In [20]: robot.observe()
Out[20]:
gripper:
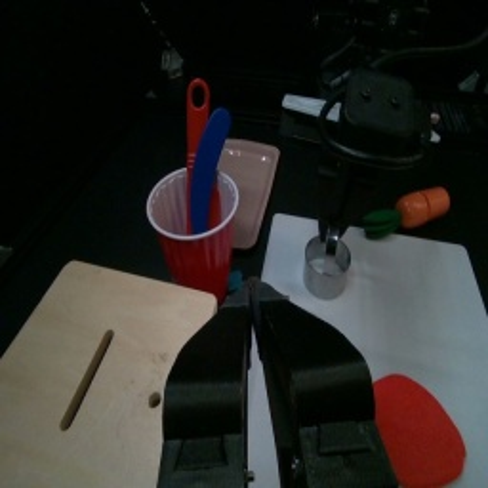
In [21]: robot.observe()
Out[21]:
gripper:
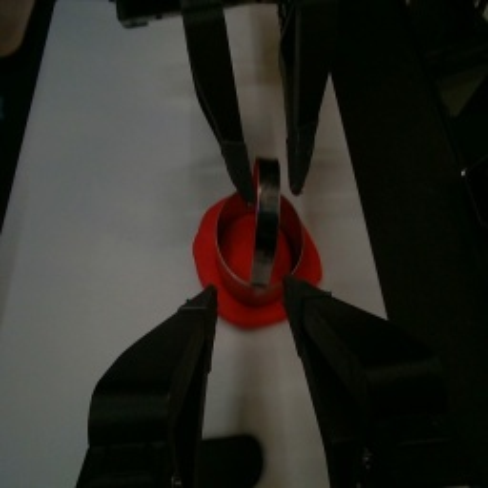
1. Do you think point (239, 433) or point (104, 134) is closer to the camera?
That's point (239, 433).
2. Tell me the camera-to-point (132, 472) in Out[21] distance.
Roughly 2.6 inches from the viewpoint.
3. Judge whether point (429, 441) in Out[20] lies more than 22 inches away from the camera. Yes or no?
no
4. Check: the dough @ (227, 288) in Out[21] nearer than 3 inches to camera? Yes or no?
no
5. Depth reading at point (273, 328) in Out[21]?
That's 7.7 inches.
